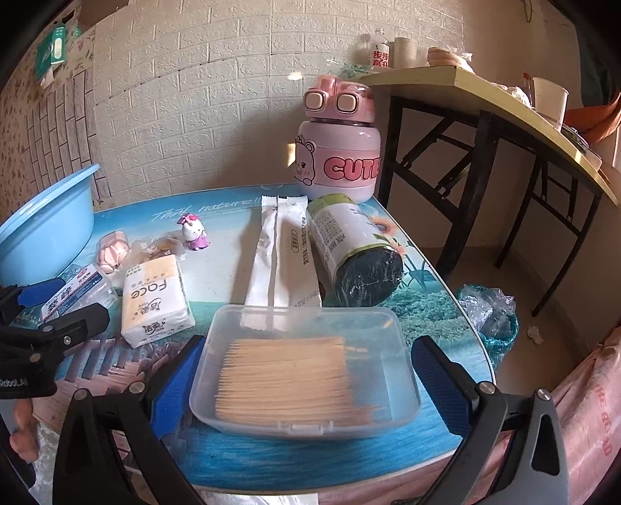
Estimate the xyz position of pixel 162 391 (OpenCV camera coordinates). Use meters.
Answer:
(-0.053, 0.044, 0.063)

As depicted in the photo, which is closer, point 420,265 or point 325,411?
point 325,411

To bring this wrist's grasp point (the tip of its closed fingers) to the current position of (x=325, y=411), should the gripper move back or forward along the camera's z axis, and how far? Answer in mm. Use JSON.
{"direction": "back", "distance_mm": 37}

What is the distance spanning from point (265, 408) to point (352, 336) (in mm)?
66

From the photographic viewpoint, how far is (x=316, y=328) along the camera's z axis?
133 millimetres

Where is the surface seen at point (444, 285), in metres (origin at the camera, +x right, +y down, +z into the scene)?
(0.110, 0.016, 0.174)

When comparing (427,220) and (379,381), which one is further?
(427,220)

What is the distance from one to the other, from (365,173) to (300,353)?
0.704 ft

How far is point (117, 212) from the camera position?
0.29 m

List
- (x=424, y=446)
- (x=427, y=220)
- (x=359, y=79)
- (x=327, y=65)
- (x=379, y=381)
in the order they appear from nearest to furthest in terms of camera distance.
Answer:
(x=424, y=446) < (x=379, y=381) < (x=359, y=79) < (x=327, y=65) < (x=427, y=220)

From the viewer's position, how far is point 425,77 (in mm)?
187

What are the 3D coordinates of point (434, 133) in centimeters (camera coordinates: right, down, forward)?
(33.5, -36.5, 51.0)

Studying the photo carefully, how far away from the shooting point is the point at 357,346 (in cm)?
12.9

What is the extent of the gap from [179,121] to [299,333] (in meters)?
0.81

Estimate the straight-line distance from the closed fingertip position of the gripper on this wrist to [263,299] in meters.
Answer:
0.04

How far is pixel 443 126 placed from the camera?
0.49 metres

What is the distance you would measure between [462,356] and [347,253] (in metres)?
0.10

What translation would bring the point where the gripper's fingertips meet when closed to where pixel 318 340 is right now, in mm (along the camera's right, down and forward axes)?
(3, 3, -6)

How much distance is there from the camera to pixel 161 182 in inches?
27.81

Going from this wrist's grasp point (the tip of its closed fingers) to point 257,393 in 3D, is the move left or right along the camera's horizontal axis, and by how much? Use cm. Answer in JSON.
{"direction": "left", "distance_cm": 2.6}

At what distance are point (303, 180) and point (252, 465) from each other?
274mm

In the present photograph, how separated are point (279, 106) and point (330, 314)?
2.376 ft

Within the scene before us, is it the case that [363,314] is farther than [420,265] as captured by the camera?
No

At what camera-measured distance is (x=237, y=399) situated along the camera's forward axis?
93 millimetres

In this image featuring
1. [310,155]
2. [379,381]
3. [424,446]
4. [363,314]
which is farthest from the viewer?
[310,155]

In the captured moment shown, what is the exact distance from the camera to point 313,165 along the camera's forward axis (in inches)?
9.84

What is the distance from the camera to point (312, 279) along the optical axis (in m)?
0.16
